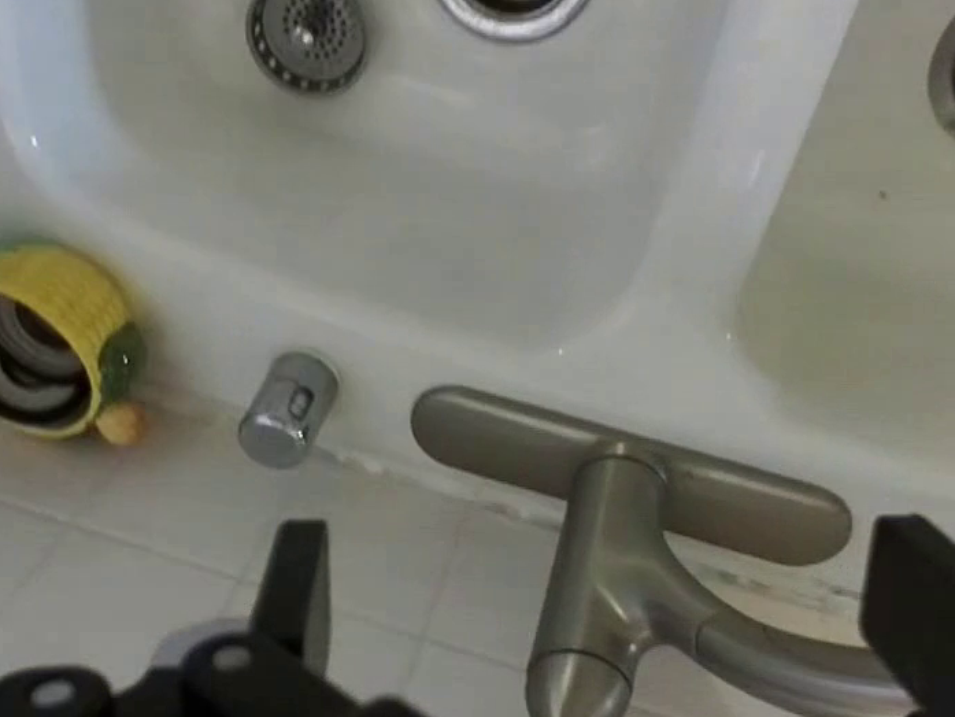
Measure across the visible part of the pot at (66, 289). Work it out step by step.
True span ≈ 10.8 cm
Edge pixels: (4, 420), (18, 239)
Span in the image = √((18 − 4)² + (420 − 239)²) = 182 px
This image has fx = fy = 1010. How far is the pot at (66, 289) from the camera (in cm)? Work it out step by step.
Depth = focal length × true span ÷ span in the image = 1010 × 10.8 ÷ 182 = 59.9 cm
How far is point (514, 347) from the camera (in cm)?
54.5
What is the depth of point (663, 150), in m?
0.464
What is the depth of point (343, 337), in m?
0.573
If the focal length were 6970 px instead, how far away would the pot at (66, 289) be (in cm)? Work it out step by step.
Depth = focal length × true span ÷ span in the image = 6970 × 10.8 ÷ 182 = 413.6 cm
